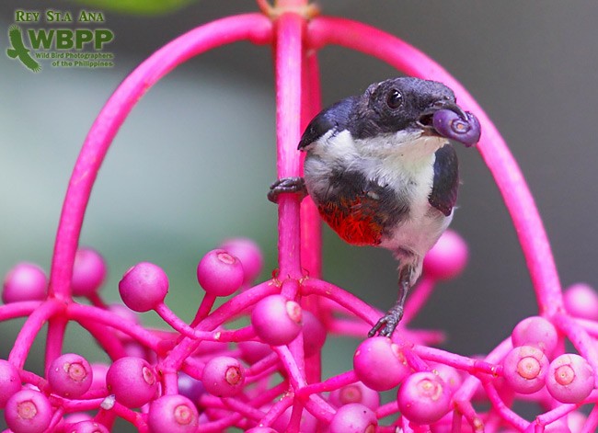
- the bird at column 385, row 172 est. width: 1.8 inches
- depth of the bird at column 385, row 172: 12.8 inches
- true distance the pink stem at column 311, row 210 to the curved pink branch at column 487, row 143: 2.2 inches
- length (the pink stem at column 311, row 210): 3.5 inches
